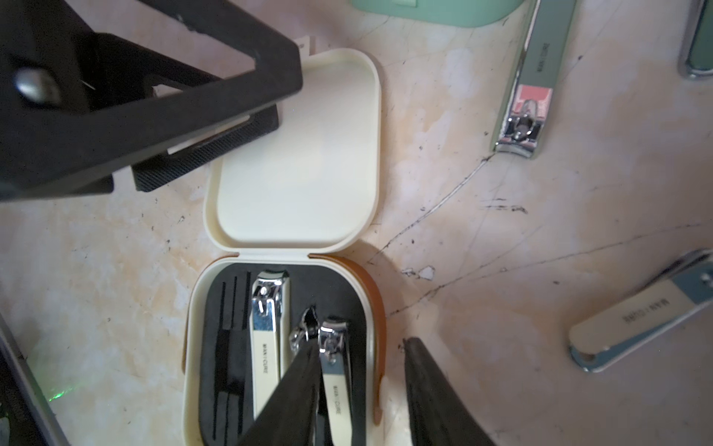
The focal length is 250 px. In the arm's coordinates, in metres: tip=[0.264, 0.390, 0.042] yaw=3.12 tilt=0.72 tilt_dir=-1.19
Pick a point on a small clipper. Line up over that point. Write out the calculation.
Small clipper: pixel (336, 385)
Spot straight below the gripper: (368, 351)
Gap right in the image ≈ -0.015 m
Gap up in the image ≈ -0.014 m
Image right, in the arm's axes = (cos(yaw), sin(yaw)) = (cos(3.12), sin(3.12)) = (-1.000, 0.022)
Image up, in the arm's axes = (-sin(yaw), cos(yaw)) = (-0.022, -1.000)
Move = gap right × image right + gap up × image up = -0.015 × (-1.000, 0.022) + (-0.014) × (-0.022, -1.000) = (0.015, 0.014) m
Goal = tip + move = (0.264, 0.390) + (0.015, 0.014) = (0.279, 0.404) m
Length of the move = √(0.015² + 0.014²) = 0.021 m
Lined up already (within 0.02 m)? 0.021 ≥ 0.02, so no
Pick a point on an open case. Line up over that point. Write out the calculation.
Open case: pixel (227, 359)
Spot straight below the gripper: (368, 351)
Gap right in the image ≈ -0.080 m
Gap up in the image ≈ -0.012 m
Image right, in the arm's axes = (cos(yaw), sin(yaw)) = (cos(3.12), sin(3.12)) = (-1.000, 0.022)
Image up, in the arm's axes = (-sin(yaw), cos(yaw)) = (-0.022, -1.000)
Move = gap right × image right + gap up × image up = -0.080 × (-1.000, 0.022) + (-0.012) × (-0.022, -1.000) = (0.080, 0.010) m
Goal = tip + move = (0.264, 0.390) + (0.080, 0.010) = (0.344, 0.400) m
Length of the move = √(0.080² + 0.010²) = 0.081 m
Lined up already (within 0.02 m)? 0.081 ≥ 0.02, so no
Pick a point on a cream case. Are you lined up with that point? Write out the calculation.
Cream case: pixel (193, 348)
Spot straight below the gripper: (368, 351)
Gap right in the image ≈ -0.102 m
Gap up in the image ≈ -0.007 m
Image right, in the arm's axes = (cos(yaw), sin(yaw)) = (cos(3.12), sin(3.12)) = (-1.000, 0.022)
Image up, in the arm's axes = (-sin(yaw), cos(yaw)) = (-0.022, -1.000)
Move = gap right × image right + gap up × image up = -0.102 × (-1.000, 0.022) + (-0.007) × (-0.022, -1.000) = (0.102, 0.005) m
Goal = tip + move = (0.264, 0.390) + (0.102, 0.005) = (0.366, 0.395) m
Length of the move = √(0.102² + 0.005²) = 0.102 m
Lined up (within 0.02 m)? 0.102 ≥ 0.02, so no
